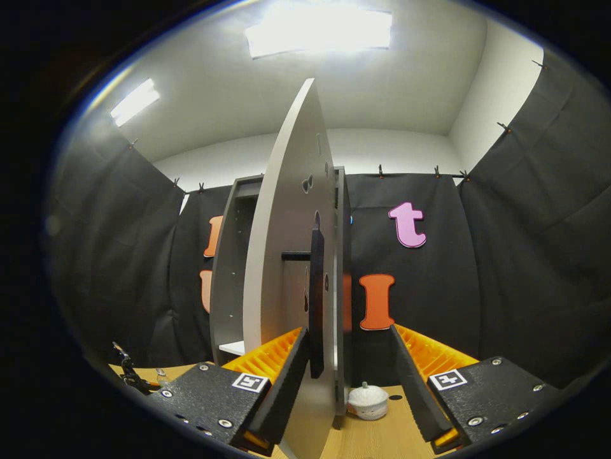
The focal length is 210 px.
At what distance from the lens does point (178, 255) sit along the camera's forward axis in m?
0.876

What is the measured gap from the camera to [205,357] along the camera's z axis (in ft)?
2.378

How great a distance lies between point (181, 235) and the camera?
36.04 inches

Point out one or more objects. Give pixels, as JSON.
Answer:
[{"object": "door", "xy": [282, 255]}, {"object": "small white lidded pot", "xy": [368, 401]}]

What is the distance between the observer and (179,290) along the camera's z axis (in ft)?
2.668

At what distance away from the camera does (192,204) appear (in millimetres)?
988

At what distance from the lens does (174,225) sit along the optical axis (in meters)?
0.936
